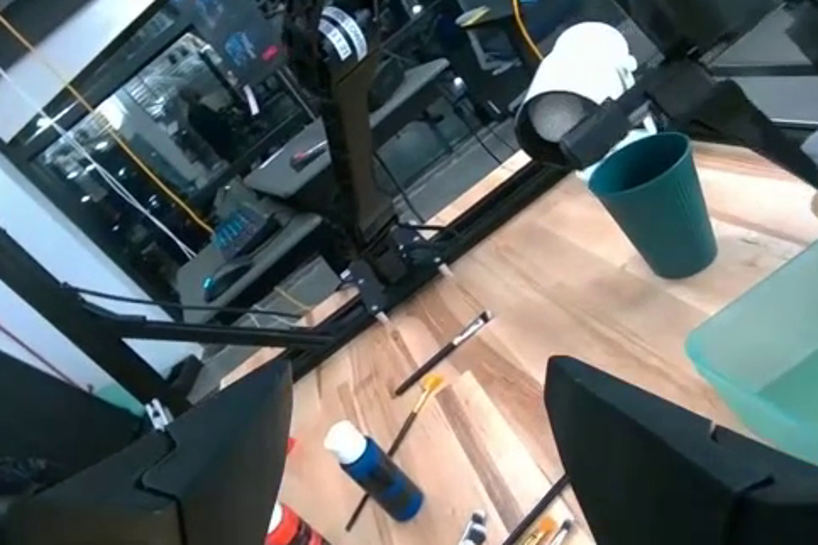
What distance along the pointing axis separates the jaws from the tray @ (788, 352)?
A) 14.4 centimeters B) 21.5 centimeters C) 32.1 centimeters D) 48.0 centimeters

B

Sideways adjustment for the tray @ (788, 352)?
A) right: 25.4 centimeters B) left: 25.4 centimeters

A

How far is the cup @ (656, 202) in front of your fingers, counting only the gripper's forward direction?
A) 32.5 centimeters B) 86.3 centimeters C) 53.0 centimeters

A

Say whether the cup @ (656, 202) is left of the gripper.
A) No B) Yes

A

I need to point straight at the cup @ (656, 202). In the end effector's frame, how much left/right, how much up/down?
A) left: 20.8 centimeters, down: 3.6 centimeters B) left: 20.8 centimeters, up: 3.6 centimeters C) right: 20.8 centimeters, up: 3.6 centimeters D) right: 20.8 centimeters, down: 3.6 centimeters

D

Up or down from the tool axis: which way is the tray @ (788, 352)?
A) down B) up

A

